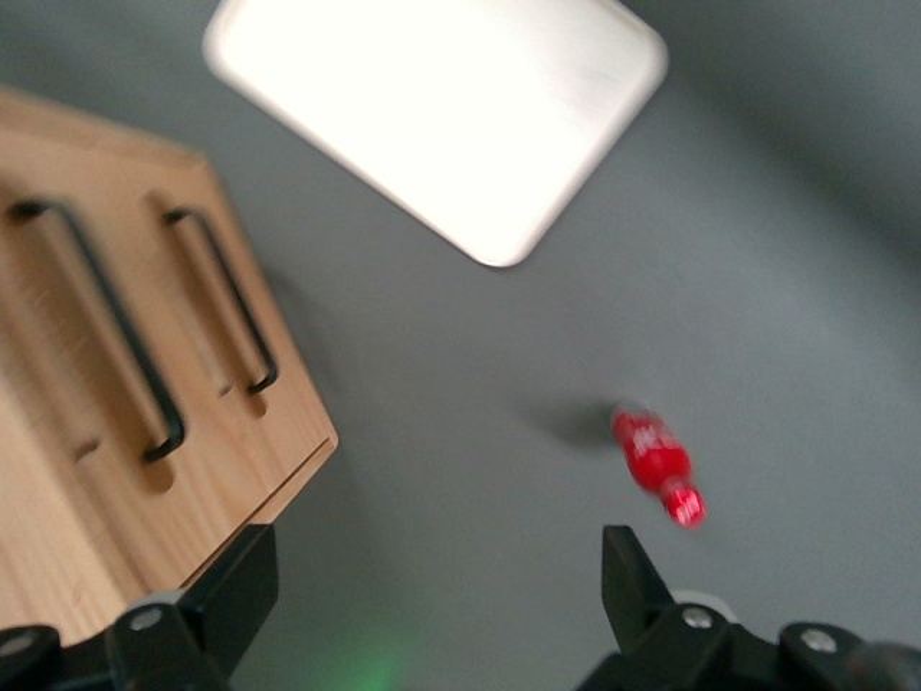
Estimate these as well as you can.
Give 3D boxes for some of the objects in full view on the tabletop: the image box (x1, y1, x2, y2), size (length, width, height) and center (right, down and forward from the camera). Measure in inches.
- red bottle: [612, 403, 707, 528]; [1.8, 1.7, 7.6]; [6.7, 3.8, 19.9] in

